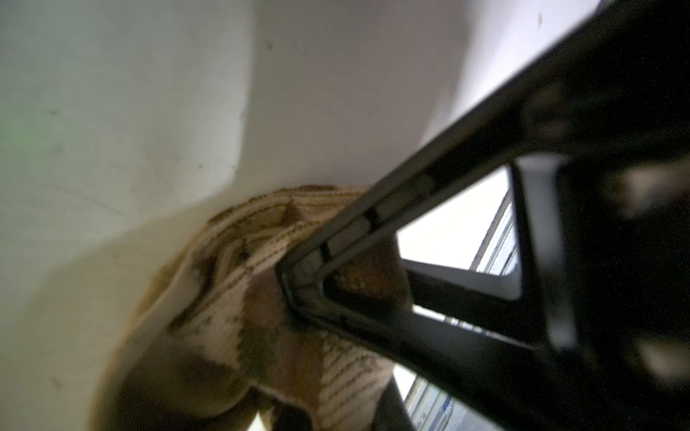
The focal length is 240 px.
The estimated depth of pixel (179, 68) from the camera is 5.5 cm.
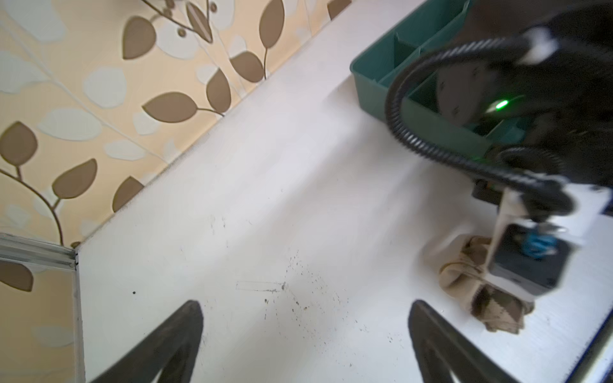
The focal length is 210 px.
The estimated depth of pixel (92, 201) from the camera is 51.9 cm.
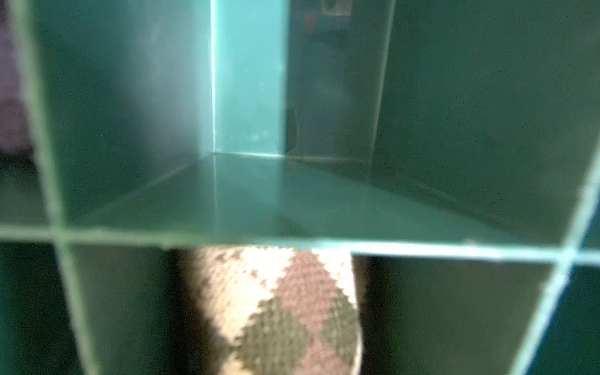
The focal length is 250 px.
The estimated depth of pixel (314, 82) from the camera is 9.9 cm.
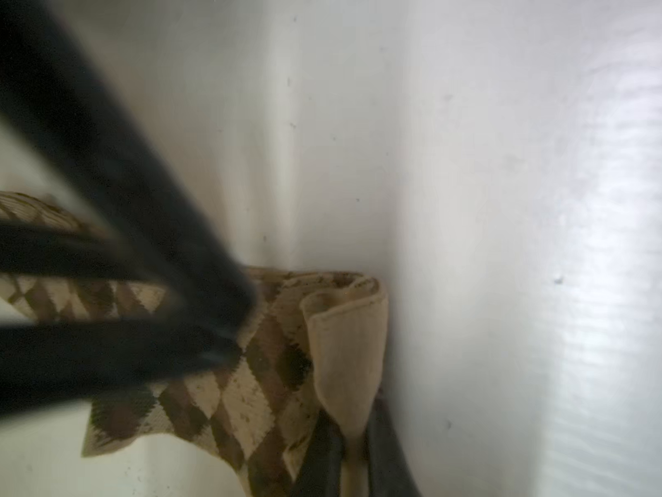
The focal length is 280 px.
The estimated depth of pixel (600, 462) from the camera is 6.7 cm.
